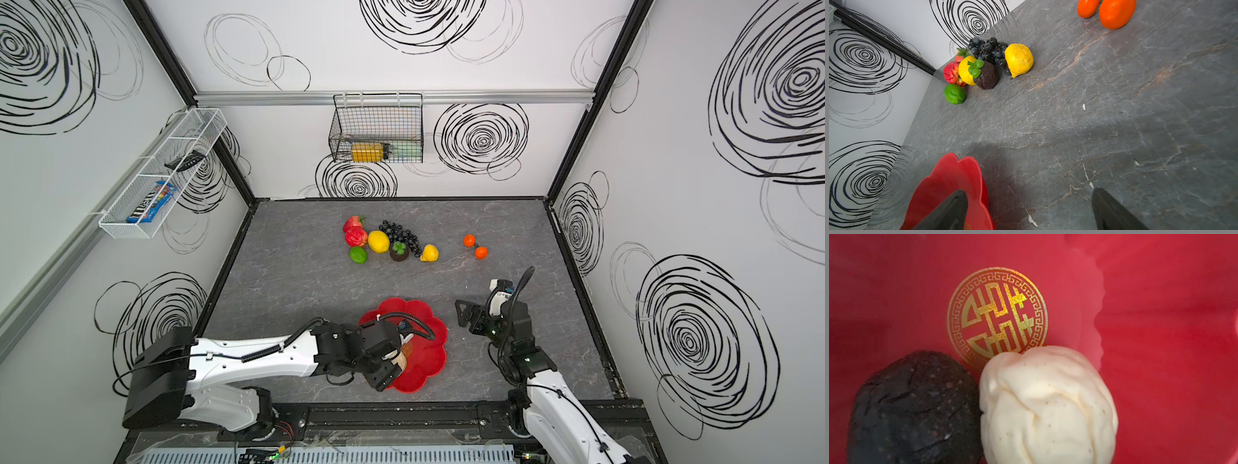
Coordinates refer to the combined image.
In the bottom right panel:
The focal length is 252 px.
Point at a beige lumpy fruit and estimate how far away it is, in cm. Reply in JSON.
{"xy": [1048, 440], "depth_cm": 8.9}
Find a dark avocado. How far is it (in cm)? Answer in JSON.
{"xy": [915, 420], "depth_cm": 10.2}
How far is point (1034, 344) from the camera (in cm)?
15.4
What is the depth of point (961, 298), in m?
0.150
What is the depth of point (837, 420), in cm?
13.3
